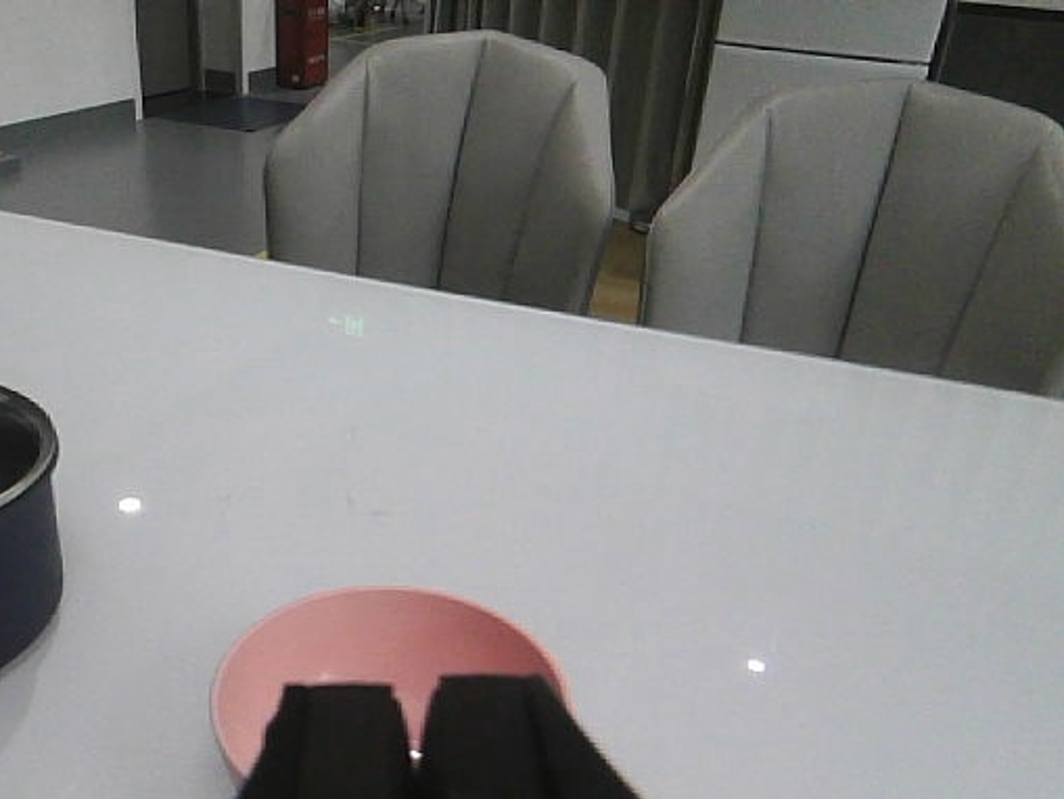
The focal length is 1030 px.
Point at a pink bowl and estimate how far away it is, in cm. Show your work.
Pixel: (404, 638)
Edge pixels: (213, 695), (537, 645)
Apparent size = sqrt((537 - 213)^2 + (695 - 645)^2) = 328 px
Real size ≈ 13.0 cm
Distance = focal length * real size / apparent size = 1030 * 13.0 / 328 = 40.8 cm
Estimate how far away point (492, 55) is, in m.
1.349
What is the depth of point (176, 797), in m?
0.414
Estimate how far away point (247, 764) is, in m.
0.391
